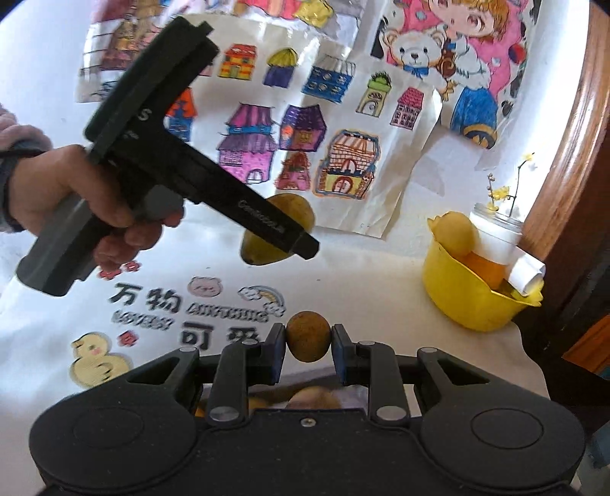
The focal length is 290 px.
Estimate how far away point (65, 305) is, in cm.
22.4
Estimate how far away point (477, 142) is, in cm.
36.5
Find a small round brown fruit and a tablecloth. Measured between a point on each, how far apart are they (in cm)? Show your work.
Small round brown fruit: at (308, 336), depth: about 12.6 cm
Tablecloth: at (183, 305), depth: about 28.2 cm
Gap across the image: about 13.4 cm
Depth gap = 28.2 - 12.6 = 15.6 cm
Straight-line distance = sqrt(gap across the image^2 + depth gap^2) = sqrt(13.4^2 + 15.6^2) = 20.6 cm
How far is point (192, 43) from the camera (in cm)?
9.7
